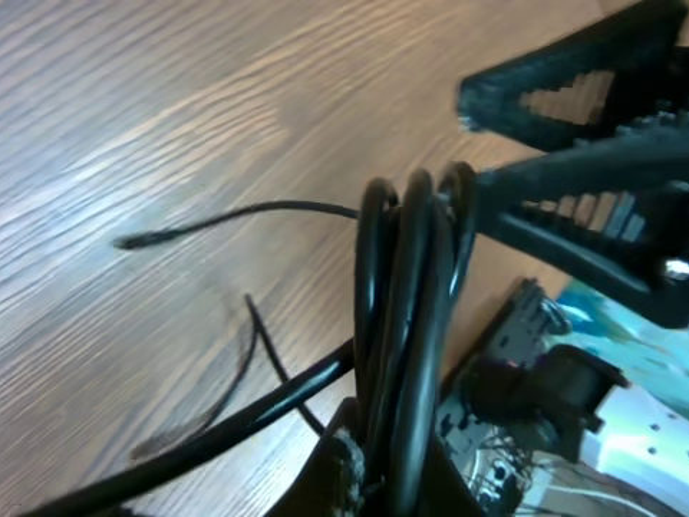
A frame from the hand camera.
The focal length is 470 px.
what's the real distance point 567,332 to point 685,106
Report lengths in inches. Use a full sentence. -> The Euclidean distance from point 567,332 to point 685,106 measures 17.6in.
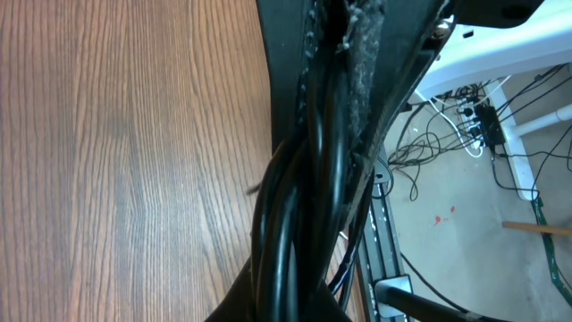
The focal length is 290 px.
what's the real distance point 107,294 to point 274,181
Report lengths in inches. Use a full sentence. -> The Euclidean distance from point 107,294 to point 274,181 measures 15.6in.
